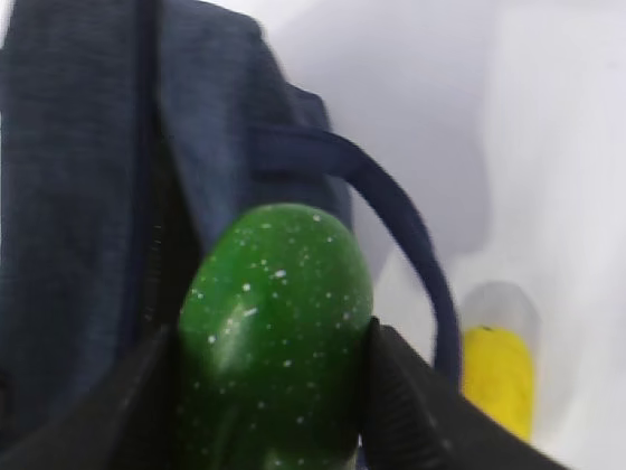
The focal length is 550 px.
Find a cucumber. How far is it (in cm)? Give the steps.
Position in the image: (274, 319)
Edges: (180, 366), (356, 382)
Span in the image = √((356 − 180)² + (382 − 366)²) = 177 px
Actual span ≈ 3.4 cm
Depth = focal length × actual span / span in the image = 550 × 3.4 / 177 = 10.6 cm
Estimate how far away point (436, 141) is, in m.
0.329
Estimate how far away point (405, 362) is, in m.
0.098
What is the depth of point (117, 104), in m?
0.196
